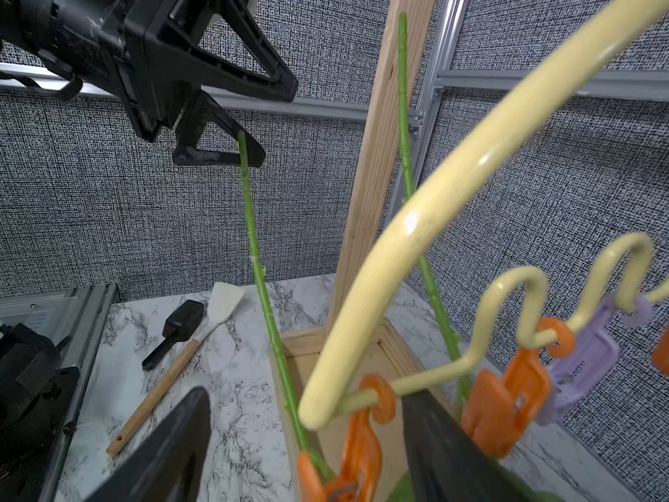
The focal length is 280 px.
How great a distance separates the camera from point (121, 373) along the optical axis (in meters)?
0.43

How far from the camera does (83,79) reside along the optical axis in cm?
16.9

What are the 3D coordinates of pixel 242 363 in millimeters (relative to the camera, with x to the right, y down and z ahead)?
(-167, 188, 493)

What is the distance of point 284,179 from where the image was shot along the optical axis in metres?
0.66

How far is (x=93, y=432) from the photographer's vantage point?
35.7 cm

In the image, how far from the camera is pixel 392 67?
0.34m

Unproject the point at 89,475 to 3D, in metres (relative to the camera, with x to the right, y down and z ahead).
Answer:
(-0.299, 0.256, 0.319)

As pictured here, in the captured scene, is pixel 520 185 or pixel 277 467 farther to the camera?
pixel 520 185

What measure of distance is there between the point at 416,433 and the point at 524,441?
1.715 feet

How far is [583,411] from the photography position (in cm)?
49.5

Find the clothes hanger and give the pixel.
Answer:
(405, 226)

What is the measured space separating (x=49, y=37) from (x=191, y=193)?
1.522 ft

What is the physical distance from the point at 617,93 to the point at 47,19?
61.4 cm

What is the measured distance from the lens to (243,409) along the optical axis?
0.42 m

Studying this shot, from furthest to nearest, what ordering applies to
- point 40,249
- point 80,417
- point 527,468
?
point 40,249, point 527,468, point 80,417

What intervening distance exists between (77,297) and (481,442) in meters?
0.74

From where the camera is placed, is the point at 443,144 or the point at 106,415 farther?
the point at 443,144

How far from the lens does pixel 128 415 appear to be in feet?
1.26
